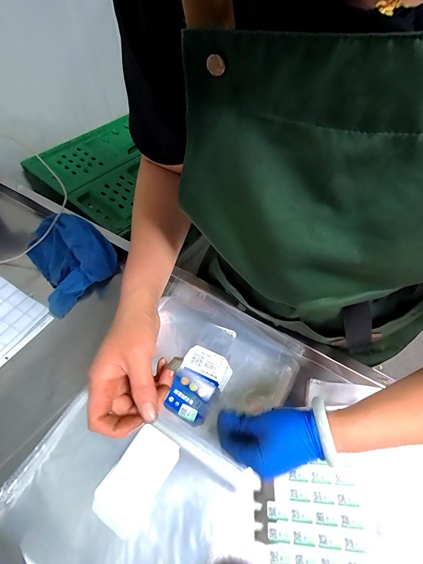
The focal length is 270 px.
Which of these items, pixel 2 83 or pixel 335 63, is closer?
pixel 335 63

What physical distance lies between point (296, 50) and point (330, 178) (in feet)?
0.240

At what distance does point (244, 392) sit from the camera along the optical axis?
1.391ft

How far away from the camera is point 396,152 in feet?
0.518

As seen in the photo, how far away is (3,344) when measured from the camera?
0.430 m

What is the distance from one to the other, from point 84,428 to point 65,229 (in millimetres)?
330

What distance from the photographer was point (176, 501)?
1.132ft

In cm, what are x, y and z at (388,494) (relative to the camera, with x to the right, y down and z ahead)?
(22.2, 26.5, 33.5)

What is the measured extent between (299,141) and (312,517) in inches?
16.18

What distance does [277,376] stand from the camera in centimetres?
44.1

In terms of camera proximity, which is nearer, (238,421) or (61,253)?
(238,421)

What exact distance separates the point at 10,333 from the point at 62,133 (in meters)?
0.771

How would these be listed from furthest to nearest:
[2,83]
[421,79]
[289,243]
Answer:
1. [2,83]
2. [289,243]
3. [421,79]

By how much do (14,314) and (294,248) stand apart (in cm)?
47.3

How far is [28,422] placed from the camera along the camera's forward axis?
386 millimetres

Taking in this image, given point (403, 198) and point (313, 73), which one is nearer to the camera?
point (313, 73)

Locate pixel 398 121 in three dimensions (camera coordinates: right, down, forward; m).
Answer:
(0.101, -0.087, 0.145)

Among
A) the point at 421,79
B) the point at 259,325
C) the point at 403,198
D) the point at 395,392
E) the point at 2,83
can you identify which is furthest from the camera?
the point at 2,83

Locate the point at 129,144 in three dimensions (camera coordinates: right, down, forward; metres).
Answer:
(-0.236, -0.395, 0.771)

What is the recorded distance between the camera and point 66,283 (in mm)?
477

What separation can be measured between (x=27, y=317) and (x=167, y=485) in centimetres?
34.8

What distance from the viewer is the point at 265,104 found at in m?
0.171

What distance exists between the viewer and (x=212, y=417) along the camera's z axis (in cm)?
39.9
